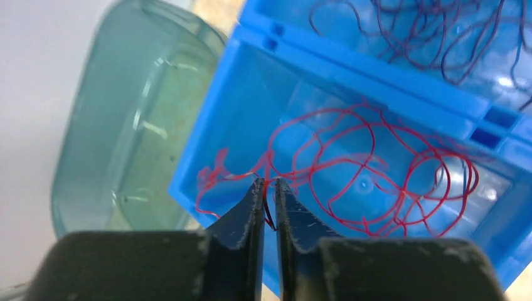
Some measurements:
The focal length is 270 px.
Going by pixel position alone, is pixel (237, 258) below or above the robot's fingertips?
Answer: below
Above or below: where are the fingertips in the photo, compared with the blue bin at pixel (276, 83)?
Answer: below
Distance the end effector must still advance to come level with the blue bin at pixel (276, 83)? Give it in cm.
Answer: 13.1
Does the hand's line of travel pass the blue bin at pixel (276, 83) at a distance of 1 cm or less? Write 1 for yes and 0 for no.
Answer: 0
